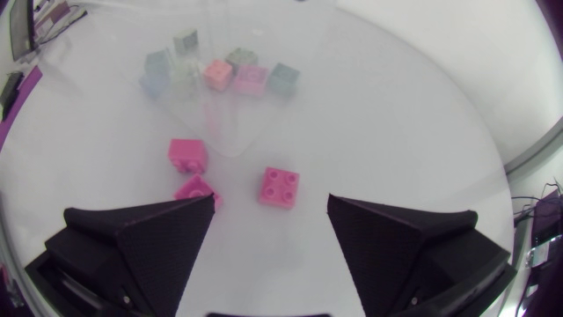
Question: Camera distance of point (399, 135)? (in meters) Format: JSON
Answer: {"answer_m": 0.242}

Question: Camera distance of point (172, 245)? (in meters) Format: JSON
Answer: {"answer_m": 0.062}

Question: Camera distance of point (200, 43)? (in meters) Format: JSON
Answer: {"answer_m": 0.281}

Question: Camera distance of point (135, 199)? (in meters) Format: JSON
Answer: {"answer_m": 0.165}

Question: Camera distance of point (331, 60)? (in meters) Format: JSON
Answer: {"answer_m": 0.293}

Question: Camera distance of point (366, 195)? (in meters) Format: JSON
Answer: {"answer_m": 0.197}

